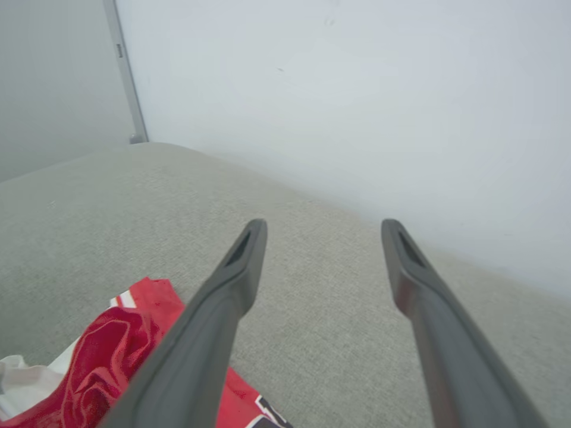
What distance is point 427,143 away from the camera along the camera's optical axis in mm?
468

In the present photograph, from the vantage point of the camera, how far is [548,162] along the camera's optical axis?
0.368m

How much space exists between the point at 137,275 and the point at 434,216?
1.531 ft

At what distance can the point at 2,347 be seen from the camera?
0.261 meters

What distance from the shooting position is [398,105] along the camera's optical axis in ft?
1.558

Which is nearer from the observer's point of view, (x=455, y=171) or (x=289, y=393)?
(x=289, y=393)

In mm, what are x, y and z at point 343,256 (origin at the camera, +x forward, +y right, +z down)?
(350, 70, 51)

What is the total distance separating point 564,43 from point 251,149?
618 mm

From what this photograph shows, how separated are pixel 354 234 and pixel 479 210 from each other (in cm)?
24.0

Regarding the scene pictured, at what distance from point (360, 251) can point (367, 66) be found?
0.330 m

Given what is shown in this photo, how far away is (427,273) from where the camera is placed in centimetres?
7.6

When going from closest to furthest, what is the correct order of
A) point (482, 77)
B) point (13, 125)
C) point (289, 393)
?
point (289, 393) < point (482, 77) < point (13, 125)

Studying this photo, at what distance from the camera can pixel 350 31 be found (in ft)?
1.578

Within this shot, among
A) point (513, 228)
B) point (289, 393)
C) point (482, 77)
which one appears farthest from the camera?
point (513, 228)

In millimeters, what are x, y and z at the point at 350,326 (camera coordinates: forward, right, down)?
(265, 59, 104)

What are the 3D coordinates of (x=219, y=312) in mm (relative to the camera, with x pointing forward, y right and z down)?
(75, -16, 24)

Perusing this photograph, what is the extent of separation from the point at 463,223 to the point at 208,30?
69.6cm

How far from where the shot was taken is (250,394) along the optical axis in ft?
0.710

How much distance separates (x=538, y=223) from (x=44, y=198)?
742mm

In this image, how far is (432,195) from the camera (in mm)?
495

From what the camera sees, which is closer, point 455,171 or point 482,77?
point 482,77

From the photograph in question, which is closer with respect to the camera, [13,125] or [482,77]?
[482,77]

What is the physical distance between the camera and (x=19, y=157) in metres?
0.861
